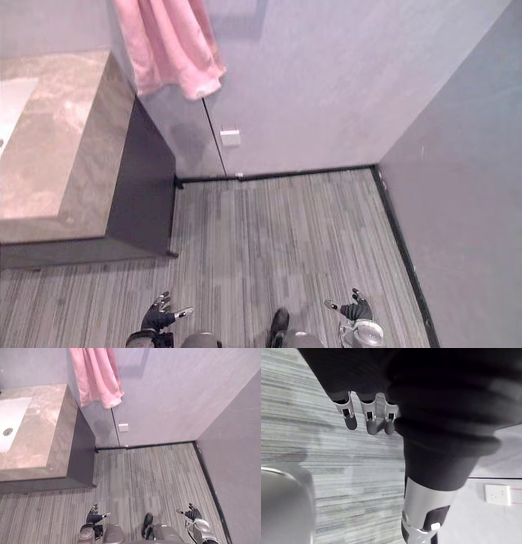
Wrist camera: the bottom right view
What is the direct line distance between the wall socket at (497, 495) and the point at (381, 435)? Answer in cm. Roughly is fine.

65cm

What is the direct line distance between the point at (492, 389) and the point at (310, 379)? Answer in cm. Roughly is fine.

71cm

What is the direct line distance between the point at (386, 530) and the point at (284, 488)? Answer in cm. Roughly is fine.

67cm

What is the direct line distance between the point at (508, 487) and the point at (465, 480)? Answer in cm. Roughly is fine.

67cm

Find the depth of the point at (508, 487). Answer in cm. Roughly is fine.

54cm

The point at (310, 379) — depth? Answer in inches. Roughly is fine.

22in

